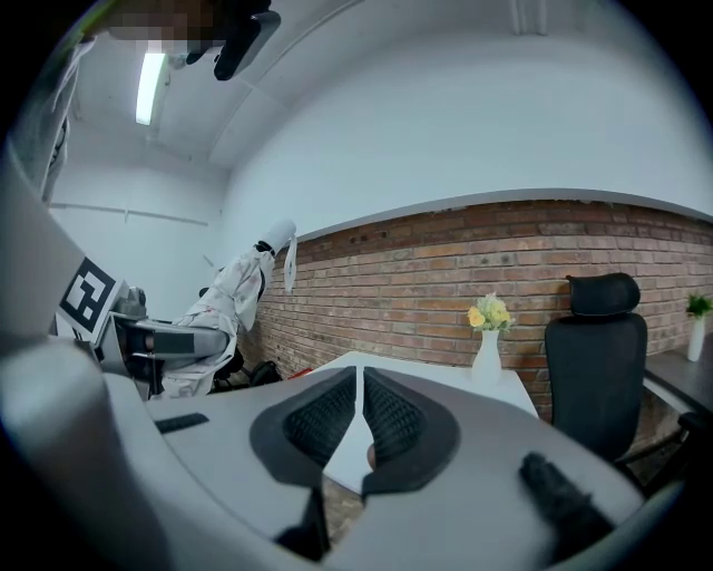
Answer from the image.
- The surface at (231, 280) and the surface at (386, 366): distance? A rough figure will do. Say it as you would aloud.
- seven hundred twenty-nine millimetres
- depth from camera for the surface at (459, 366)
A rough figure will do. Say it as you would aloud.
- six hundred thirty-one millimetres
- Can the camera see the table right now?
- yes
